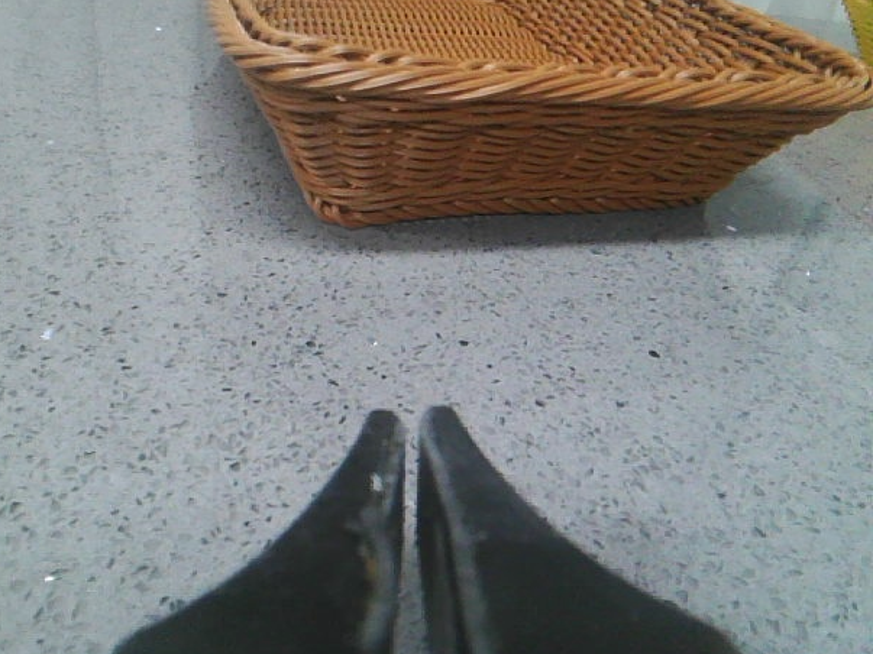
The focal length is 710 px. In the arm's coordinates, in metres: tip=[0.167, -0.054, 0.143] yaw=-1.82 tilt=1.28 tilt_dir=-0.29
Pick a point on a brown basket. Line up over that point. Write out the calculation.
Brown basket: at (420, 94)
Going straight down, the gripper lands at: (376, 613)
Gap right in the image ~ 0.000 m
Gap up in the image ~ 0.117 m
Image right, in the arm's axes = (cos(yaw), sin(yaw)) = (cos(-1.82), sin(-1.82)) = (-0.247, -0.969)
Image up, in the arm's axes = (-sin(yaw), cos(yaw)) = (0.969, -0.247)
Move = gap right * image right + gap up * image up = 0.000 * (-0.247, -0.969) + 0.117 * (0.969, -0.247) = (0.113, -0.029) m
Target = tip + move = (0.167, -0.054) + (0.113, -0.029) = (0.280, -0.083) m
Distance to move = sqrt(0.113**2 + (-0.029)**2) = 0.117 m
Lined up to begin with (within 0.02 m)? 0.117 >= 0.02, so no
